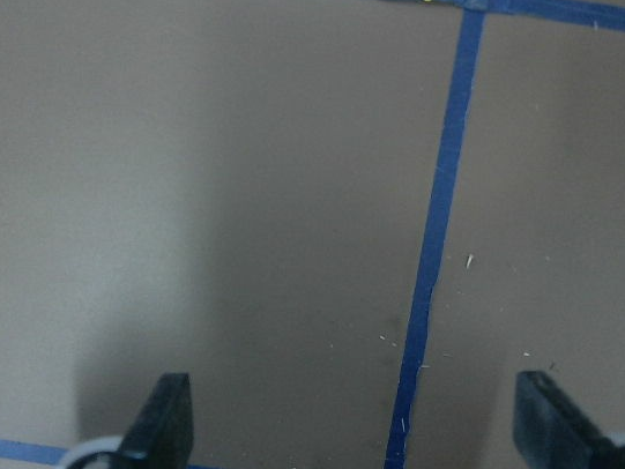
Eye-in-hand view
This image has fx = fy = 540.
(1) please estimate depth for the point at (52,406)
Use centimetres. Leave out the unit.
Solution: 26.5
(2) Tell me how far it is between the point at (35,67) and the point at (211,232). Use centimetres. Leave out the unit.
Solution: 10.8
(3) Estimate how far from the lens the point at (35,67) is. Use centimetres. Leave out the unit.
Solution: 24.4
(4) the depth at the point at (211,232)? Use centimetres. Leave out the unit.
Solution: 25.2
